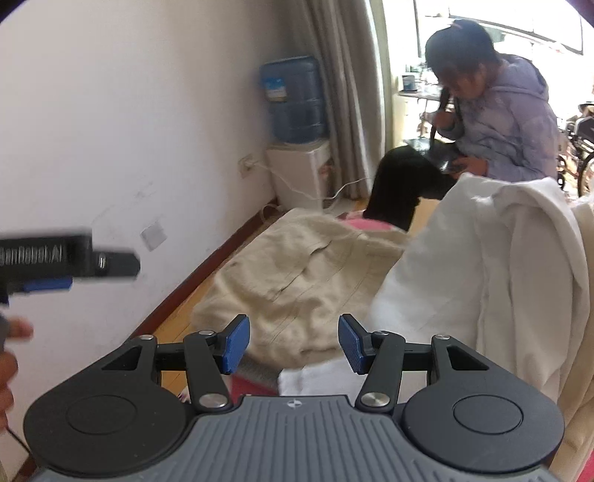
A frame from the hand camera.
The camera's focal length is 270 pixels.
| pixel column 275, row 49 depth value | 39.7 in |
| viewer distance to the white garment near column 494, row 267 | 6.5 in |
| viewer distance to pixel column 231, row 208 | 45.9 in |
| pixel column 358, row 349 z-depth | 3.7 in |
